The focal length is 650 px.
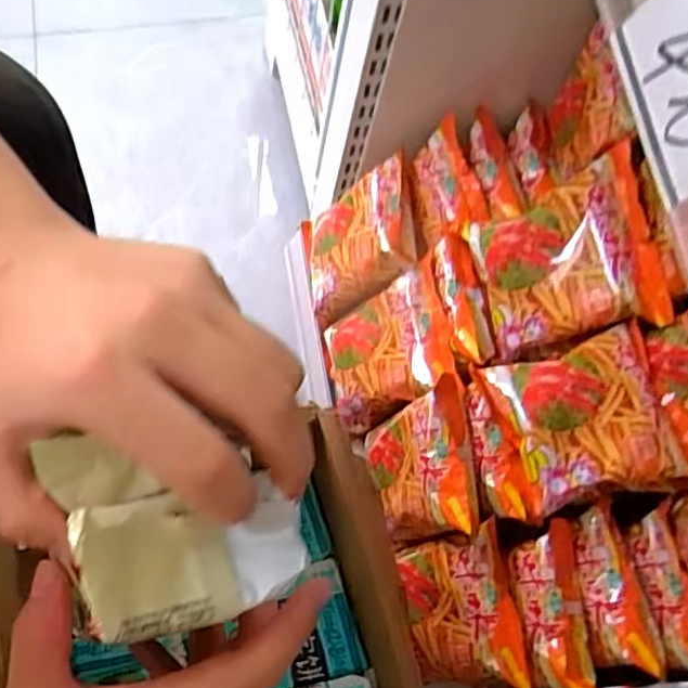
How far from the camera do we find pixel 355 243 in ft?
2.269

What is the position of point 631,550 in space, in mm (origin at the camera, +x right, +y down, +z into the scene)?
(232, 179, 567)

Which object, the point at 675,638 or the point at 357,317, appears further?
the point at 357,317

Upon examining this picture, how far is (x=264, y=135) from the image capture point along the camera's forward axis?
3.421ft

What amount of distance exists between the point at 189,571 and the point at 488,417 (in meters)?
0.415

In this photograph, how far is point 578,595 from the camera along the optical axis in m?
0.544

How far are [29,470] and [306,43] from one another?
0.768 meters

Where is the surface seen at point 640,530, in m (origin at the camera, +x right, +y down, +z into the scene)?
(0.239, 0.162, 0.570)

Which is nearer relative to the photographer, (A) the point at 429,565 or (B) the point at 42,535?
(B) the point at 42,535

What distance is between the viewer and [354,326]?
68.2cm

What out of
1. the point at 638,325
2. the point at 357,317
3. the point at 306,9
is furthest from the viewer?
the point at 306,9

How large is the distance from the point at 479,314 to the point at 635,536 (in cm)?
22.7

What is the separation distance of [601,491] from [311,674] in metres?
0.282

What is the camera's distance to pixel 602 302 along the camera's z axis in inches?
23.23

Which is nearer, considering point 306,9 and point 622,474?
point 622,474

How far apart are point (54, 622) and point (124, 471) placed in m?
0.074

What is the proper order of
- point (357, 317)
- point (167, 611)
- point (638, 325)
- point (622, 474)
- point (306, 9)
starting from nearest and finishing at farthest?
point (167, 611) < point (622, 474) < point (638, 325) < point (357, 317) < point (306, 9)

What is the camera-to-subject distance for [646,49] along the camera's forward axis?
274mm

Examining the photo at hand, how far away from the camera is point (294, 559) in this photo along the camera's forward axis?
22.9 cm

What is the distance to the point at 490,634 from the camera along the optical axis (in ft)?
1.687

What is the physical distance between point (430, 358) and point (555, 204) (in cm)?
15.2

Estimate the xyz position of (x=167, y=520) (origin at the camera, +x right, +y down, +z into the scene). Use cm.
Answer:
(-6.1, 6.2, 21.1)

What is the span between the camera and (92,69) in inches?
40.12
